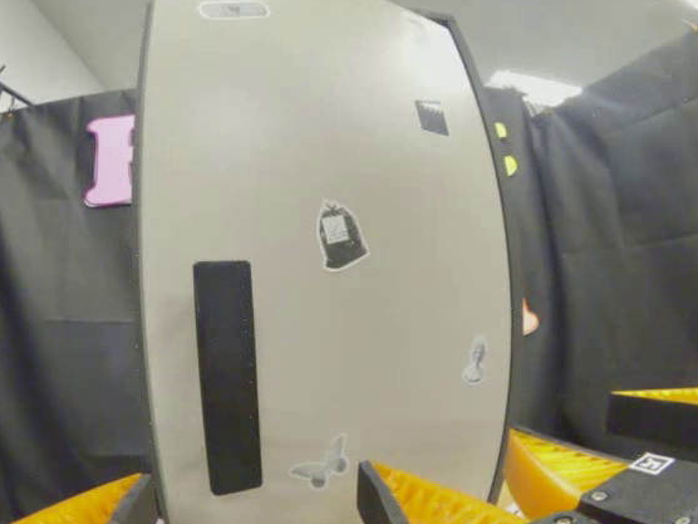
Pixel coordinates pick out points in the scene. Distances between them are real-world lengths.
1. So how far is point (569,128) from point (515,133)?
The vector from point (569,128) to point (515,133) has a length of 0.8 feet.
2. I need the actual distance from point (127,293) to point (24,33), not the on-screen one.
Going straight from point (127,293) to point (24,33) covers 6.4 feet.
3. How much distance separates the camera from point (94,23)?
Point (94,23) is at a depth of 5.7 feet.
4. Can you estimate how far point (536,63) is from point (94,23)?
A string stretched from point (94,23) to point (536,63) would measure 10.3 feet.
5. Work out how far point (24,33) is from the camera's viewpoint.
In camera coordinates, point (24,33) has a depth of 4.3 feet.
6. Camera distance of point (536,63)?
Looking through the camera, point (536,63) is about 8.3 feet away.
